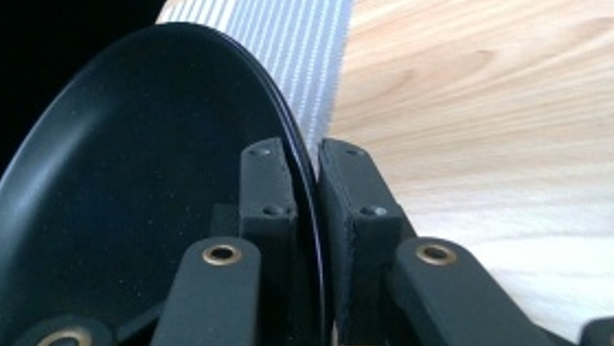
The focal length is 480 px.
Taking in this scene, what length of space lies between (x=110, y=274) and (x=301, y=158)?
136 millimetres

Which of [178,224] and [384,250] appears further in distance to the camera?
[178,224]

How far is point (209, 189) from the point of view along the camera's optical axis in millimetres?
179

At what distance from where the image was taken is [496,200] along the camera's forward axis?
0.20 m

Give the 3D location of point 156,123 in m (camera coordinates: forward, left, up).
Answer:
(0.201, 0.065, 0.021)

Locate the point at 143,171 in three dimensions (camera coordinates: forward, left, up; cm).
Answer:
(20.3, 7.2, 0.0)

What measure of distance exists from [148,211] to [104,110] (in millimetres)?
59

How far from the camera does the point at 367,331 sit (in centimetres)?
8.5

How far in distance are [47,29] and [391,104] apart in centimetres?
94.7

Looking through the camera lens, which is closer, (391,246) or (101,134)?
(391,246)

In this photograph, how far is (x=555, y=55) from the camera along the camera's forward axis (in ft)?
0.72

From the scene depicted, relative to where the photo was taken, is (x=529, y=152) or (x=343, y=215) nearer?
(x=343, y=215)

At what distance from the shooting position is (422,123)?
0.814 ft

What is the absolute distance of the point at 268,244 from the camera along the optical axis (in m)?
0.08

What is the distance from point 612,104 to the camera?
0.20 meters

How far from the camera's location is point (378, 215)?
0.259ft

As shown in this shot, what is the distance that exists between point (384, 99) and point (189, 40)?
12.8 cm
